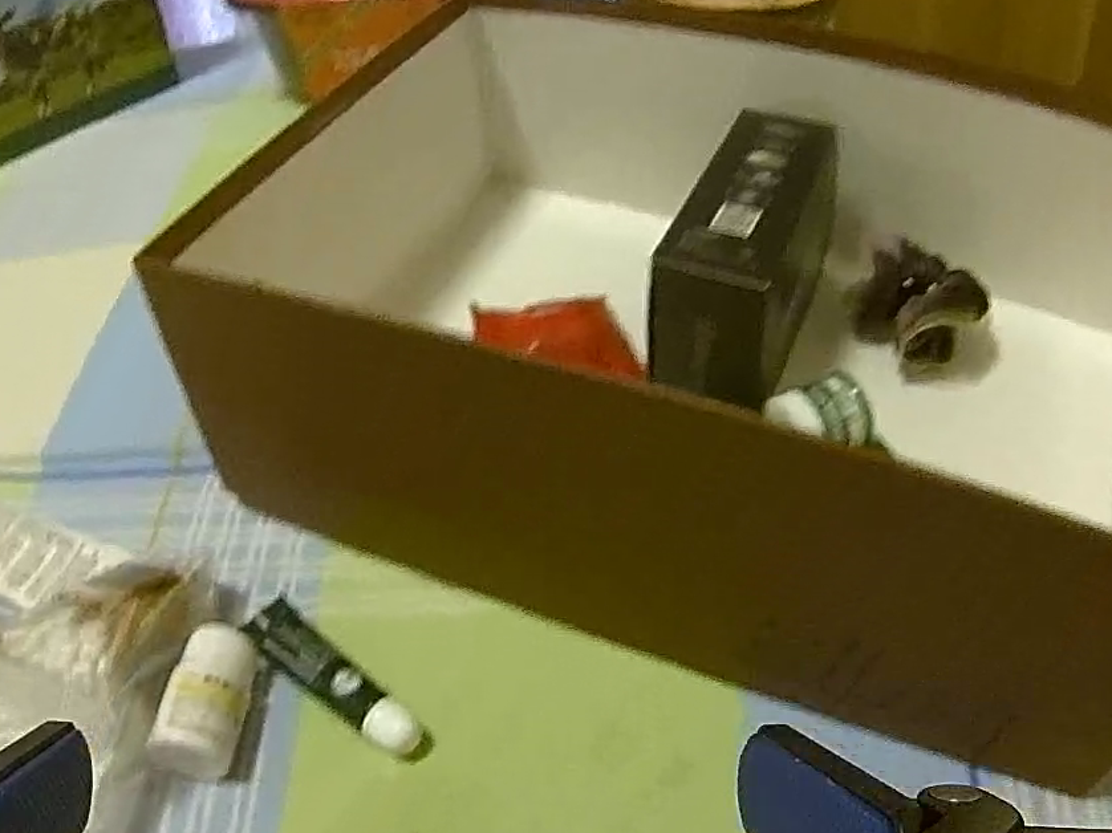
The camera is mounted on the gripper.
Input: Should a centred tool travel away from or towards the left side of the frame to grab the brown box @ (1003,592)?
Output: Away from.
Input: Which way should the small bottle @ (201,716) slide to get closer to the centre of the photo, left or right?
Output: Right.
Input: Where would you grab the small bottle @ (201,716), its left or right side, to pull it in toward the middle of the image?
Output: Right.
